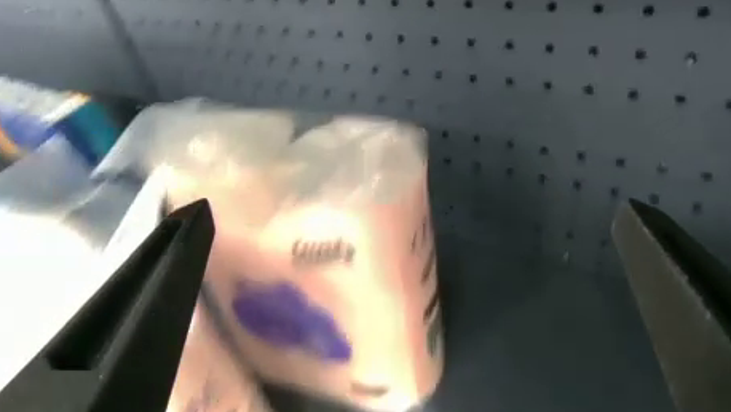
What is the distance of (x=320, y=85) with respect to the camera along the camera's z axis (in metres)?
0.442

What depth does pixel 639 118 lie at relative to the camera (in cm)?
32.9

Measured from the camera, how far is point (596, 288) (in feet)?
1.339

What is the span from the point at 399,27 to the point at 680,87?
0.181 metres

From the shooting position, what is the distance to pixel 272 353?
359 millimetres

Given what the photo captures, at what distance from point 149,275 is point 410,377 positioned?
0.834 feet

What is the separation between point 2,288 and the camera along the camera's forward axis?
225 millimetres

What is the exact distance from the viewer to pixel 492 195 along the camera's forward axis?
421 millimetres

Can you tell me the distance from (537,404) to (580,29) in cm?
24.0

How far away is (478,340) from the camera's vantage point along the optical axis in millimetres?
386

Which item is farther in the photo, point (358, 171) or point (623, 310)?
point (623, 310)

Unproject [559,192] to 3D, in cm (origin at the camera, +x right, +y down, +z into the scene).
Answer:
(14.3, -1.0, 38.9)

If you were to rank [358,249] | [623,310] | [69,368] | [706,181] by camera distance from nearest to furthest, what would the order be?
1. [69,368]
2. [358,249]
3. [706,181]
4. [623,310]

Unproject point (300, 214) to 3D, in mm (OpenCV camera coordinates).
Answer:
(-31, 4, 252)

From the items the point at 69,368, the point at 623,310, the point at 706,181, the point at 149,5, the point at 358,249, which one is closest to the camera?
the point at 69,368

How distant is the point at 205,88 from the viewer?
51.7 centimetres

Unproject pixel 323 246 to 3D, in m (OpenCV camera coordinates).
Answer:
(-0.021, 0.020, 0.259)

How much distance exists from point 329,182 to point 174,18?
1.013 feet

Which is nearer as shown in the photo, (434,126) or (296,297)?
(296,297)

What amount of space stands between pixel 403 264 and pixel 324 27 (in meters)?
0.224

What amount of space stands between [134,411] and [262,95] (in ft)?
1.401

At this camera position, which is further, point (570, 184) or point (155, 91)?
point (155, 91)

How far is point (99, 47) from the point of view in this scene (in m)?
0.557
